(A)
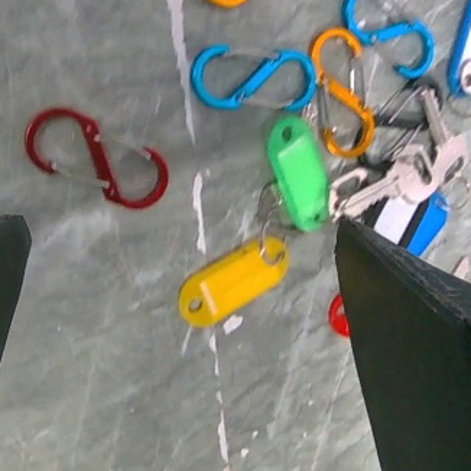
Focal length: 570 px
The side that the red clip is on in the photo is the left.
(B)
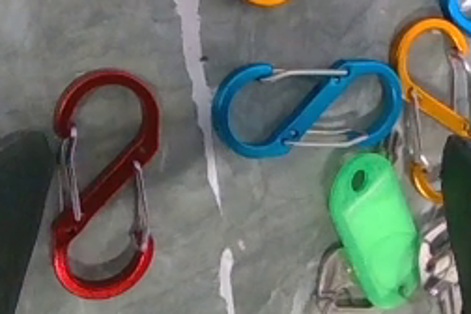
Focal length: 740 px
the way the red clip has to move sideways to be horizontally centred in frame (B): right.
